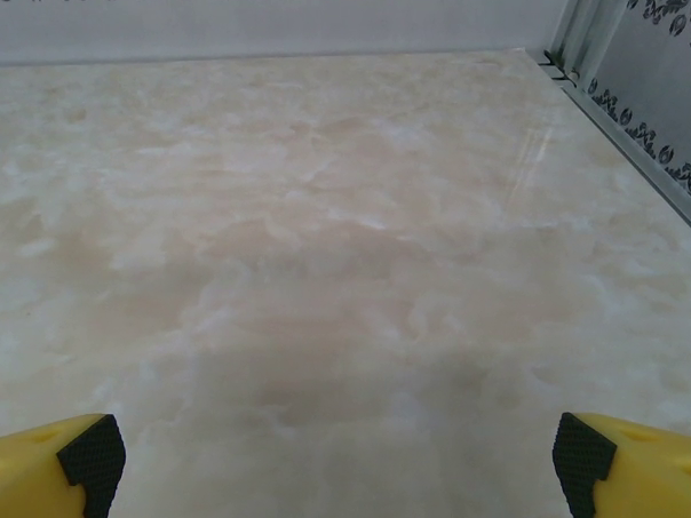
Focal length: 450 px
How far does pixel x=144, y=182 lie from the point of view of this shot?
Answer: 26.8 cm or so.
Less than 50 cm between the lens and pixel x=21, y=272?
Answer: yes
What is the depth value of pixel x=389, y=54?
Answer: The depth is 40.2 cm.
Estimate how far from the lens pixel x=468, y=4 is.
Answer: 42.3 cm.
